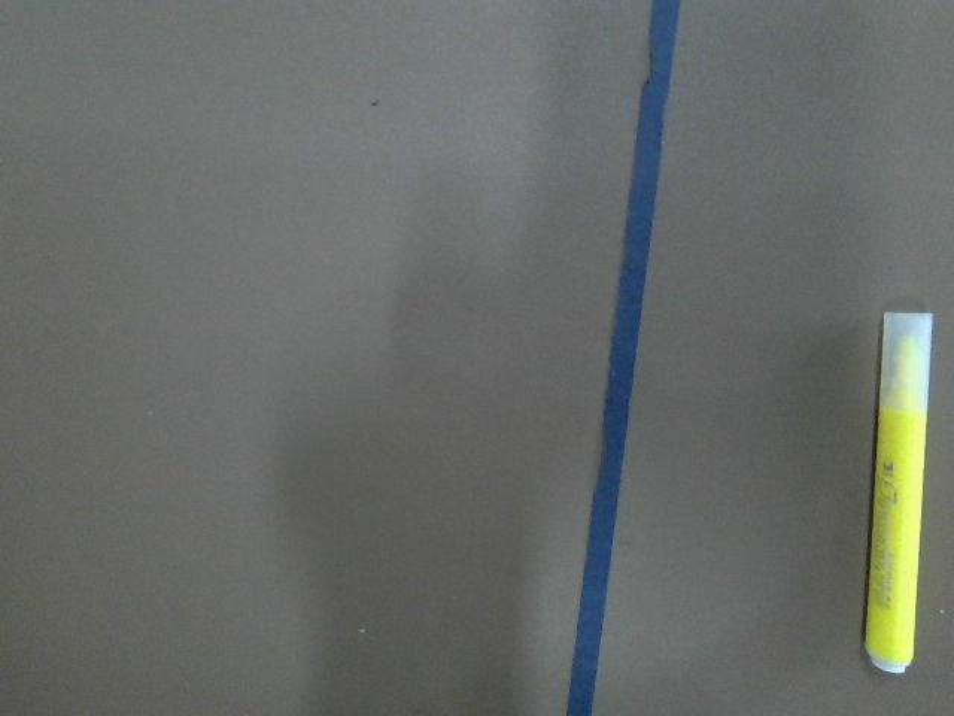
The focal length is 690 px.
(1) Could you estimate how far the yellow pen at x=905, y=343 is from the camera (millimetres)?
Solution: About 251mm from the camera.
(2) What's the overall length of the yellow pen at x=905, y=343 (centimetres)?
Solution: Somewhere around 13.3cm.
